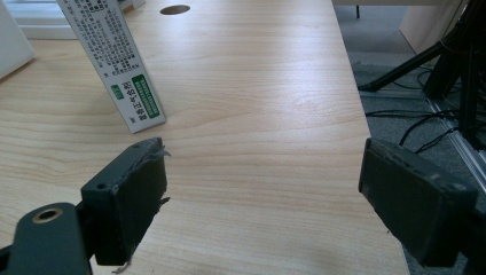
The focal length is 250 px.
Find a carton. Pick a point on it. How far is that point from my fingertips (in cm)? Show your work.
Where the fingertips would meet: at (262, 151), depth ~ 11.2 cm
Carton: at (111, 63), depth ~ 15.4 cm
Forward = object depth - fingertip depth = 15.4 - 11.2 = 4.2 cm
Right of the fingertips ~ -9.0 cm
Down from the fingertips ~ -5.2 cm
Straight-line distance = sqrt(forward**2 + right**2 + down**2) = sqrt(4.2**2 + (-9.0)**2 + (-5.2)**2) = 11.2 cm
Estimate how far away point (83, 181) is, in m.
0.160
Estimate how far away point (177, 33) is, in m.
0.333
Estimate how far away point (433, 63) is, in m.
1.289
